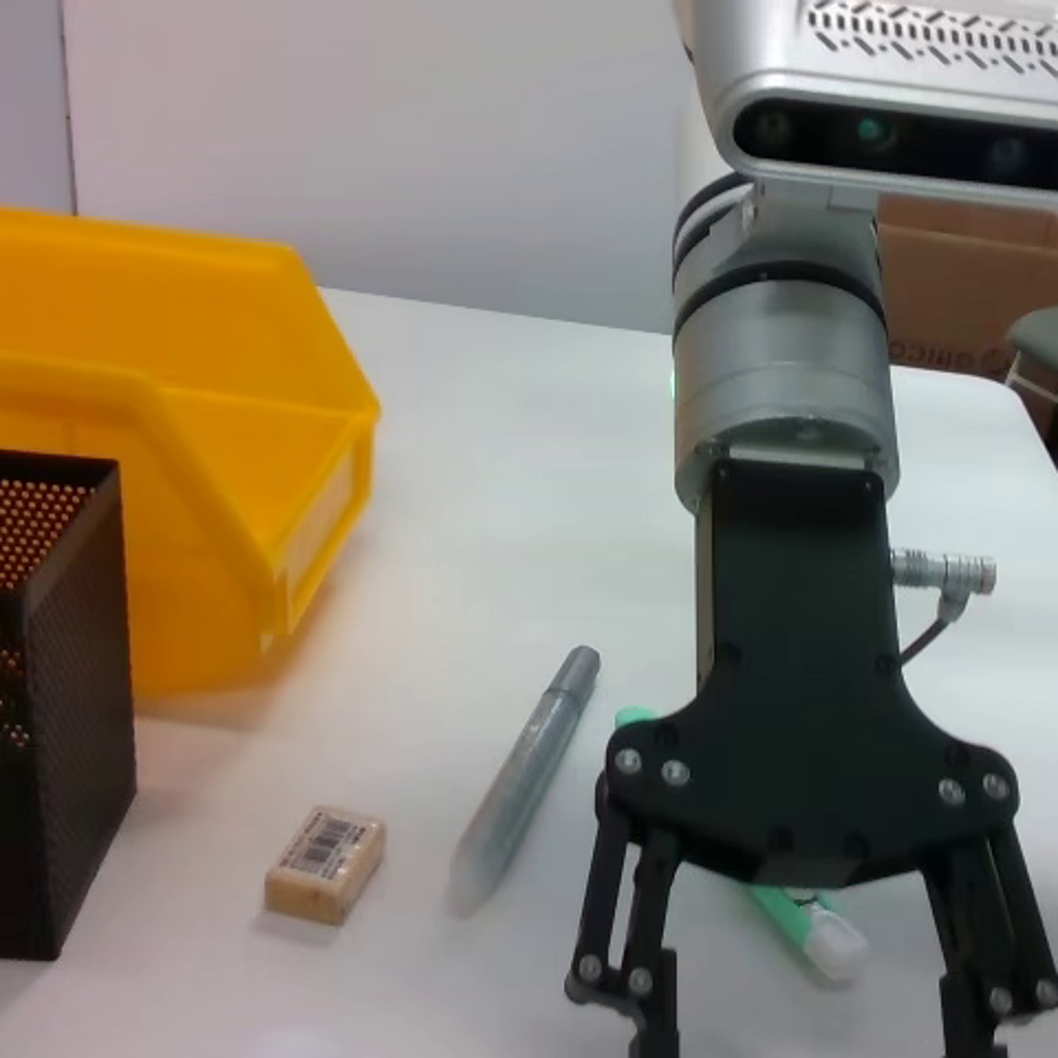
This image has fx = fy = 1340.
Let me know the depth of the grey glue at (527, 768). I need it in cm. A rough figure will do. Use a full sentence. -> The grey glue at (527, 768) is at a depth of 42cm.
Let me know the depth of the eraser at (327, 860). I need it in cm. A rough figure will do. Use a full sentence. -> The eraser at (327, 860) is at a depth of 37cm.
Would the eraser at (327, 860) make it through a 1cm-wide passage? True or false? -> False.
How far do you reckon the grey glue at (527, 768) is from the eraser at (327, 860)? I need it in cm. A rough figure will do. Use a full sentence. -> The real-world distance between the grey glue at (527, 768) and the eraser at (327, 860) is approximately 7cm.
